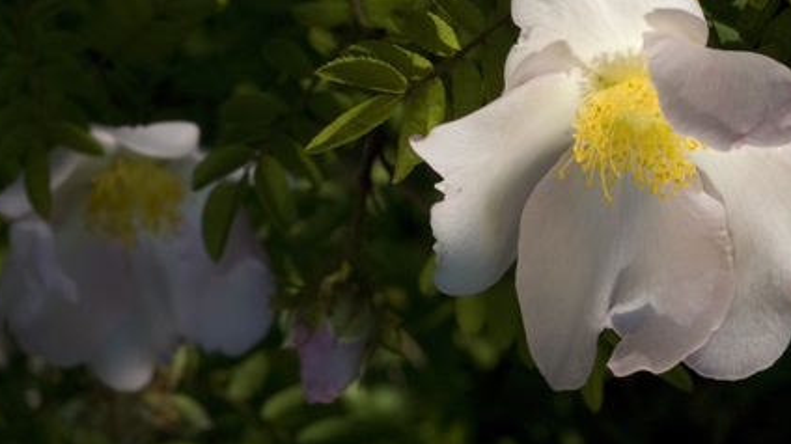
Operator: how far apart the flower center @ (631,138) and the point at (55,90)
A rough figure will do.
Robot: roughly 108 millimeters
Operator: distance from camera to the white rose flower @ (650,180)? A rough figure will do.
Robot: I'd estimate 292 millimeters.
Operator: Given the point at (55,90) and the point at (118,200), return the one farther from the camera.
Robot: The point at (118,200) is the more distant one.
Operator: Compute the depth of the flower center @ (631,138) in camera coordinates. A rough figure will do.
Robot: 290 millimeters or so.
